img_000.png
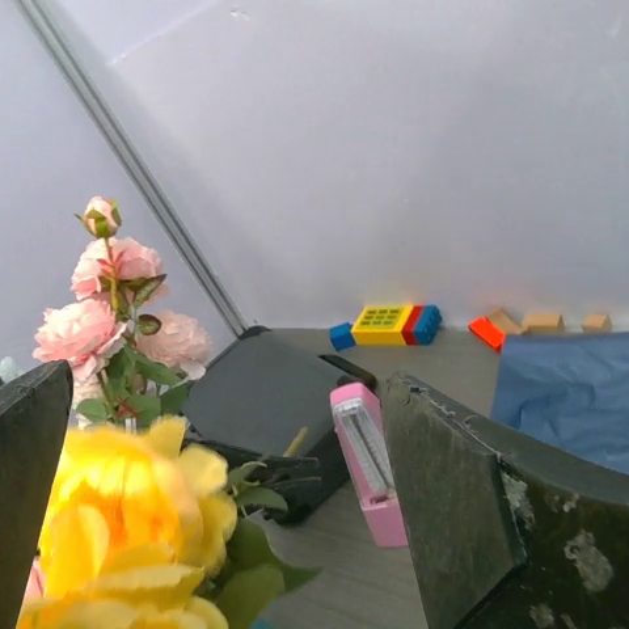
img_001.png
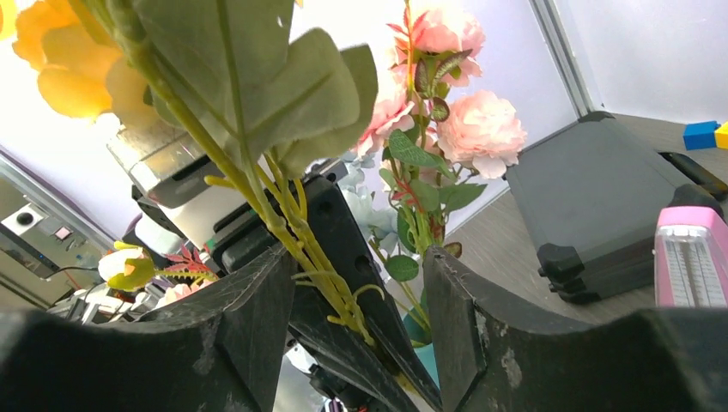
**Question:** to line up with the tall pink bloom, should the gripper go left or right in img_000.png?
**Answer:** left

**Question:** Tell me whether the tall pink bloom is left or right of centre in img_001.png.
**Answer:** right

